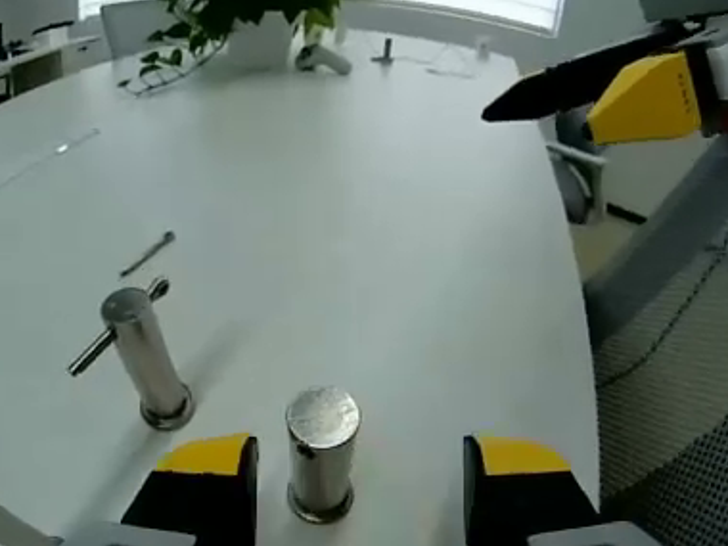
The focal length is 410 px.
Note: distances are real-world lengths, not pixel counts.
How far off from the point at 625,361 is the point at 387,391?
0.172 metres

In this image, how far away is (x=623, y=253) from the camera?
0.821 feet

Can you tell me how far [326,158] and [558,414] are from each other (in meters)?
0.313

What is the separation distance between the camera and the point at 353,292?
0.797ft

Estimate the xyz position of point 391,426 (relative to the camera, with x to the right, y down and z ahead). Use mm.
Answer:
(13, 69, 175)

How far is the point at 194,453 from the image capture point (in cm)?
8.9

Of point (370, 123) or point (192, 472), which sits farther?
point (370, 123)

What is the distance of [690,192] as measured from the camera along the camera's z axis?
201mm

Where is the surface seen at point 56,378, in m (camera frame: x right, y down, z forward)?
(-0.159, 0.056, 0.162)

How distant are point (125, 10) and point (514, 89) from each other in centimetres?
138.6

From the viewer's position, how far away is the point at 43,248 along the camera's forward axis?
0.784 ft

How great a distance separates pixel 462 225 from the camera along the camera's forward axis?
1.044ft

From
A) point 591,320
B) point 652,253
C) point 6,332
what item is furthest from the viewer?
point 591,320

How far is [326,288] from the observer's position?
243mm

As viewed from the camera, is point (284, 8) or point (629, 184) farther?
point (629, 184)

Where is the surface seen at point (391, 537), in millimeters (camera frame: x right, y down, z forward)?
(11, 102, 133)

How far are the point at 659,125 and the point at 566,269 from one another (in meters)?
0.201

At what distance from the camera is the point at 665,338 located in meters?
0.210

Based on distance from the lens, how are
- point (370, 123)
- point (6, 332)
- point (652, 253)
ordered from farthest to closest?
point (370, 123) > point (652, 253) > point (6, 332)

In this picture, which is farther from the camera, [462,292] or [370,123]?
[370,123]

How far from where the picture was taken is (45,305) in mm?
197

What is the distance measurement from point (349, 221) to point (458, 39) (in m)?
2.205

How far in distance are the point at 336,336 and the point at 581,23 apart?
2396mm
